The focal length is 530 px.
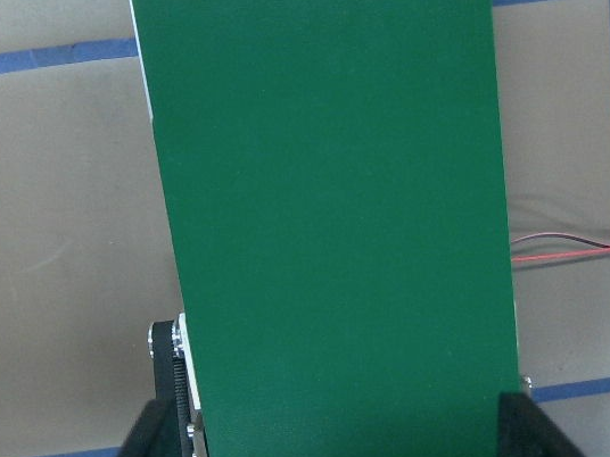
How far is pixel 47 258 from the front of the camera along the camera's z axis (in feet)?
0.988

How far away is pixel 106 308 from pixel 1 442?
109 mm

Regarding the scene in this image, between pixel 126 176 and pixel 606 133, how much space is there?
0.272 m

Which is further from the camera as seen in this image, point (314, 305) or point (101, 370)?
point (101, 370)

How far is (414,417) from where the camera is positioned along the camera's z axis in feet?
0.819

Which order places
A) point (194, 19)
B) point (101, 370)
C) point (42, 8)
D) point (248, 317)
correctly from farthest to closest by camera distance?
point (101, 370)
point (42, 8)
point (248, 317)
point (194, 19)

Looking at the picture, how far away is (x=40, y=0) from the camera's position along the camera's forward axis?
0.276m

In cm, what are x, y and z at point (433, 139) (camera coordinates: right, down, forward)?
(5.5, -3.8, 22.4)

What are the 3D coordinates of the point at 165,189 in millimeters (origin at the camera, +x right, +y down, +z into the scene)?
(-59, -17, 223)

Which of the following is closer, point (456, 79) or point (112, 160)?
point (456, 79)

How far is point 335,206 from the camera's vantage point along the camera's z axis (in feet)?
0.751

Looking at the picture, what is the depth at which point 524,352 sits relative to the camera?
321 millimetres

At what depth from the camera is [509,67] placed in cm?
29.0

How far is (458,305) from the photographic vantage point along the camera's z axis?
0.782 ft

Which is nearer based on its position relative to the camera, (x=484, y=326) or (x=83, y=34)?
(x=484, y=326)

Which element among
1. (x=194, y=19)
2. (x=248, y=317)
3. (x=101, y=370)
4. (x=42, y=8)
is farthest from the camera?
(x=101, y=370)

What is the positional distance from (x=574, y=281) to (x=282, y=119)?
20.7 cm

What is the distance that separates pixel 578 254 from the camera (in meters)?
0.311

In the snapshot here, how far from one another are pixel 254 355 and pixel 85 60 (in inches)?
7.16

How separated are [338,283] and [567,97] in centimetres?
17.4

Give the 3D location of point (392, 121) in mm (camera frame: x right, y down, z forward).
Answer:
(37, -46, 223)

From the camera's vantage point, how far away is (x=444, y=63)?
218mm

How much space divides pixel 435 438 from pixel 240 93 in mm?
182
